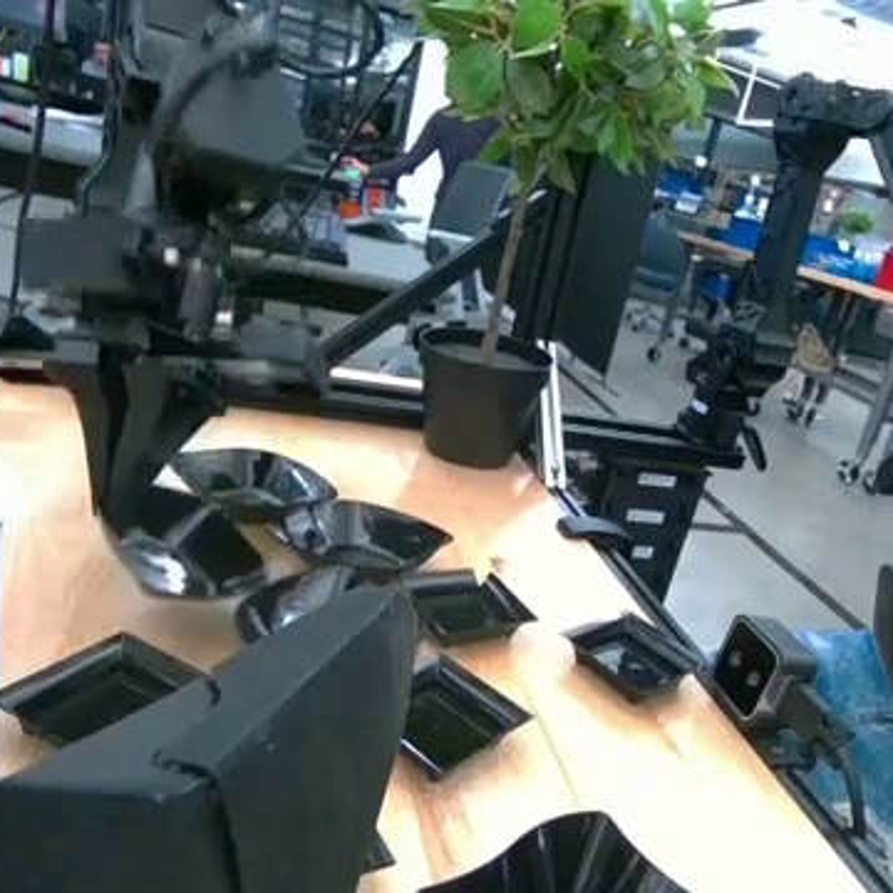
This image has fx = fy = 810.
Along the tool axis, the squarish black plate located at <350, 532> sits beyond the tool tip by thirty-three centimetres.
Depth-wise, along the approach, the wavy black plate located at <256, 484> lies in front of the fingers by thirty-five centimetres.
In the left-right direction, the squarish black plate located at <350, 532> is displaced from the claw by fourteen centimetres to the left.
